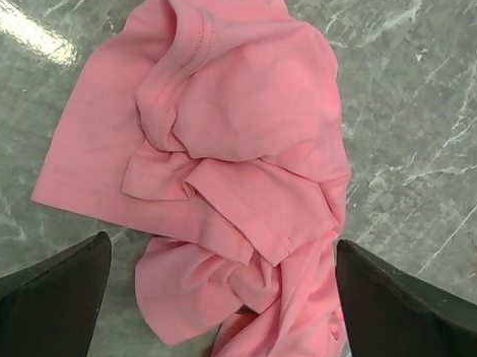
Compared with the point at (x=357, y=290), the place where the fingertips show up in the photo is higher.
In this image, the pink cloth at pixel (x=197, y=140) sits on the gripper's left.
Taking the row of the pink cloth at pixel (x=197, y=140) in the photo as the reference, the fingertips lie below it.
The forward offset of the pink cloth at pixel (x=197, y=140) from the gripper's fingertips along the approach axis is 12.3 centimetres.
